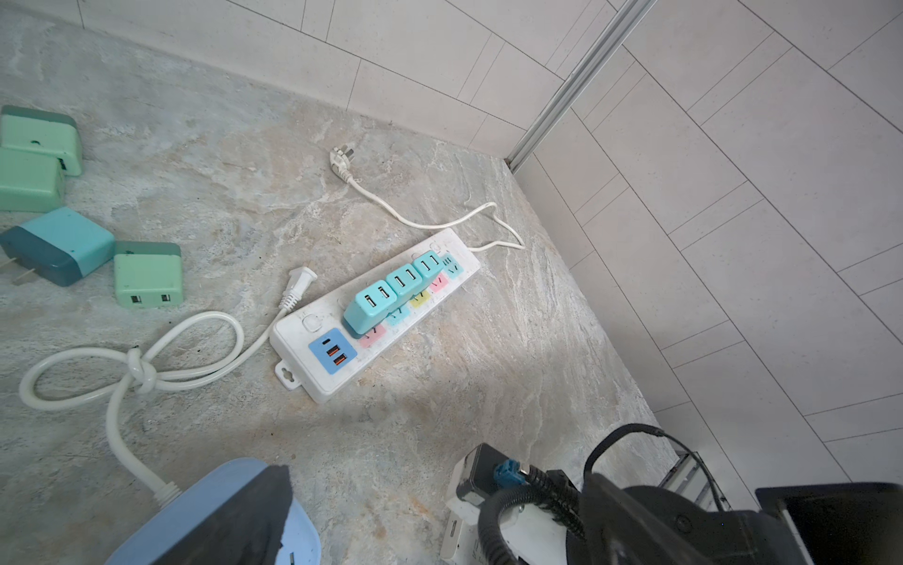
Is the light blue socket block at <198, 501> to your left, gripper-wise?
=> Yep
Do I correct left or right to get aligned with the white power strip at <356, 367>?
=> Left
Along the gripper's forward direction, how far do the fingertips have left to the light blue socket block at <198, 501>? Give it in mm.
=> 54 mm
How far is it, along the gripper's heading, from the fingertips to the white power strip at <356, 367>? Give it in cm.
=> 17.3 cm
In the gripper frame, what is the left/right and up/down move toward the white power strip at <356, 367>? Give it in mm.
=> Left: 77 mm and down: 102 mm
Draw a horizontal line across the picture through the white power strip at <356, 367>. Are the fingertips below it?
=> Yep
